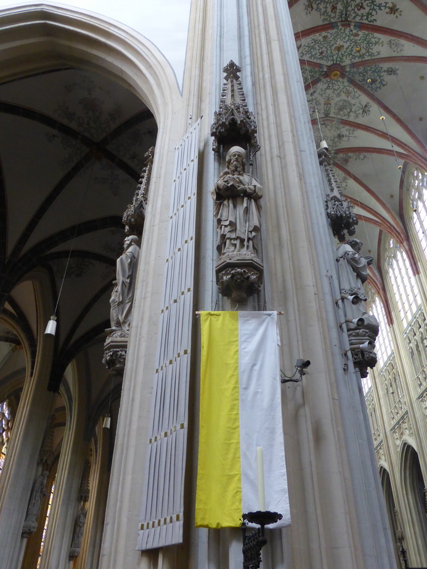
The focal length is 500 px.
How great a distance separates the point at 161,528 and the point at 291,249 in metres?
2.60

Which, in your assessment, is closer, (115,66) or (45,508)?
(115,66)

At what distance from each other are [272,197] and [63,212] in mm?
8961

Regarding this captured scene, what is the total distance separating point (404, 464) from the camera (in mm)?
17305

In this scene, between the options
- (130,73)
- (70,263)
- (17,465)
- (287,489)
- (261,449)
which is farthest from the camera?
(70,263)

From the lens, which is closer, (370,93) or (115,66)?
(115,66)

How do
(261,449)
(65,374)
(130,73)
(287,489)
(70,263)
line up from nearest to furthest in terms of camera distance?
1. (261,449)
2. (287,489)
3. (130,73)
4. (70,263)
5. (65,374)

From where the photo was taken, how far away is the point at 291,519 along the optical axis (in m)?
3.24

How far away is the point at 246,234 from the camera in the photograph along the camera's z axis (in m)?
4.16

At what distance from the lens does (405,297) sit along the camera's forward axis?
1819 cm

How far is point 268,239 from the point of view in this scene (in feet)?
15.1

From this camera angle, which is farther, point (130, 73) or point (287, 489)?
point (130, 73)

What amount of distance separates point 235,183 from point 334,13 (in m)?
12.1

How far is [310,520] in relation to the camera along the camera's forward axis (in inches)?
128

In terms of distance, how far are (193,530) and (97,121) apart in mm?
9706

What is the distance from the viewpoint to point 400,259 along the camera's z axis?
18.6 meters

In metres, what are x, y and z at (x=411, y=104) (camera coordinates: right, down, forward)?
(6.13, -5.56, 15.36)

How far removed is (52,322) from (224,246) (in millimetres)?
5667

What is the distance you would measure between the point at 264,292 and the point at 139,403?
54.8 inches

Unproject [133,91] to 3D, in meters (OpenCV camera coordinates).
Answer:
(-1.30, -3.15, 8.14)

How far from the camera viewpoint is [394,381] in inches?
742

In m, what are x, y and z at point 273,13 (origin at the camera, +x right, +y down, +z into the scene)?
(0.87, -3.93, 7.22)

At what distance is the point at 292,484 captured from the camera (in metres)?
3.39
